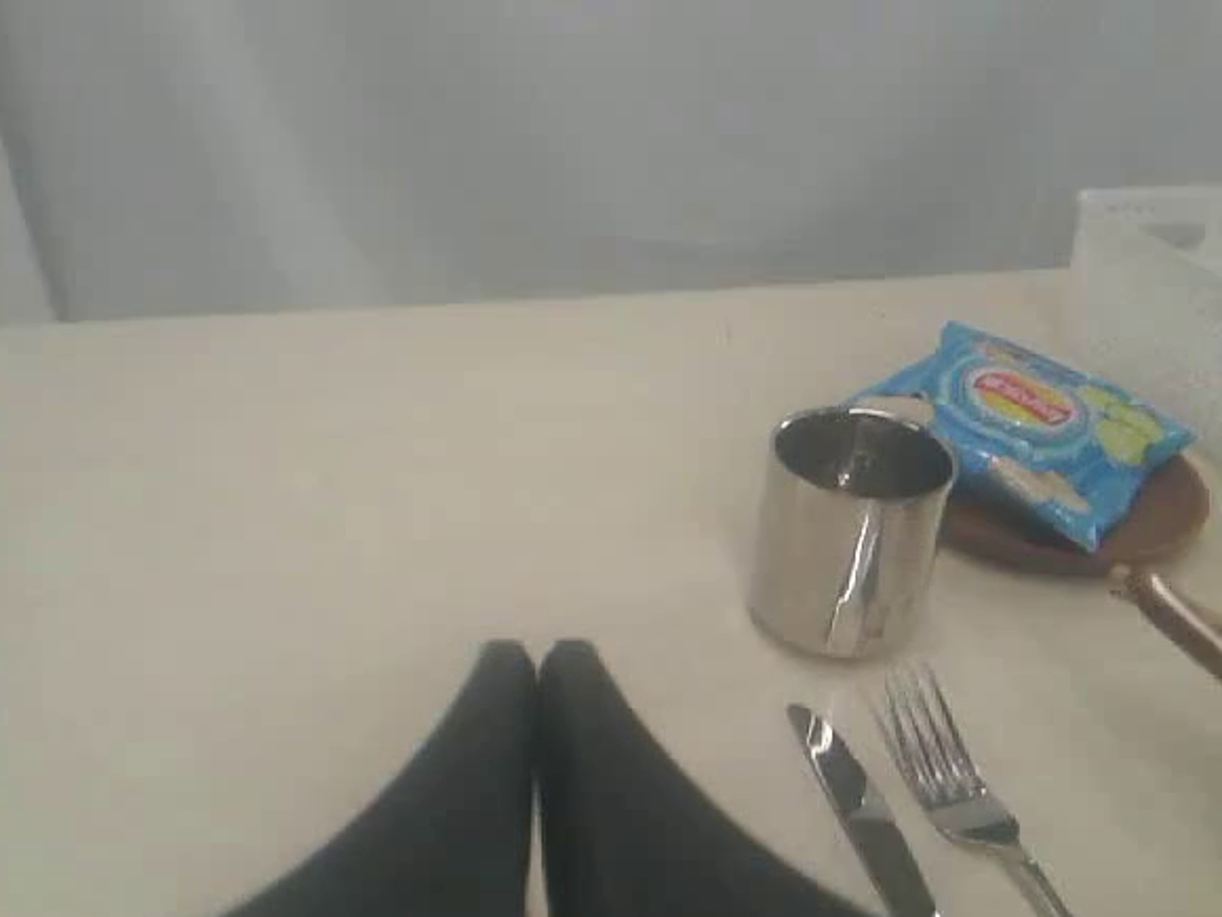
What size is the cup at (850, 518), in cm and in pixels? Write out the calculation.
True size ≈ 9.7 cm
Edges: (823, 655), (873, 409)
Size in the image = sqrt((873 - 823)^2 + (655 - 409)^2) = 251 px
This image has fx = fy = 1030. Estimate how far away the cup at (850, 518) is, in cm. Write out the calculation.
Distance from the camera = focal length * true size / size in the image = 1030 * 9.7 / 251 = 39.8 cm
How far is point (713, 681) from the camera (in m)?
0.388
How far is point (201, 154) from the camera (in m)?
0.846
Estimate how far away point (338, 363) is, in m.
0.608
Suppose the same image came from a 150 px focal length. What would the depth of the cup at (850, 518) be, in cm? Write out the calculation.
Distance from the camera = focal length * true size / size in the image = 150 * 9.7 / 251 = 5.8 cm
